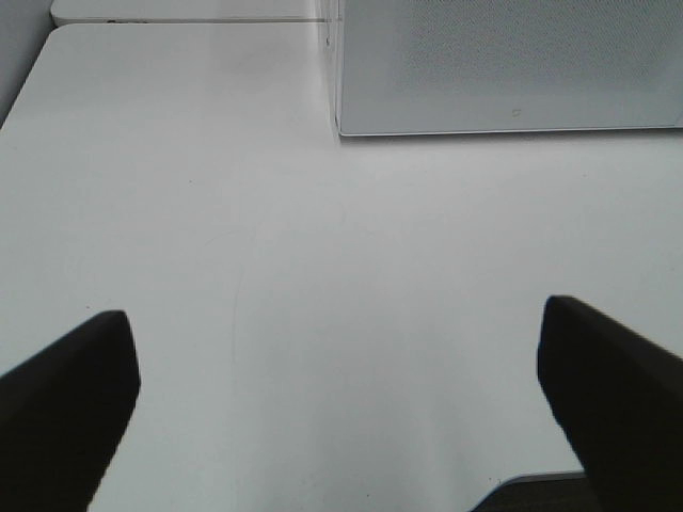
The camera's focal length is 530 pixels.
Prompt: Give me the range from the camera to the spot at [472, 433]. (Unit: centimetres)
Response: Around 36.5 cm.

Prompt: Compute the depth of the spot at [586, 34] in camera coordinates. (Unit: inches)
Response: Around 18.5 in.

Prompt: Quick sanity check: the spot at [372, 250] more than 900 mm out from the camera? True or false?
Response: False.

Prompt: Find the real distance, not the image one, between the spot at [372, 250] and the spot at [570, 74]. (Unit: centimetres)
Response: Around 25.3 cm.

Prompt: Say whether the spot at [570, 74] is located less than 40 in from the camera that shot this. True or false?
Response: True.

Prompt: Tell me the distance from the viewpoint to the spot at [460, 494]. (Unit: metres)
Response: Around 0.340 m.

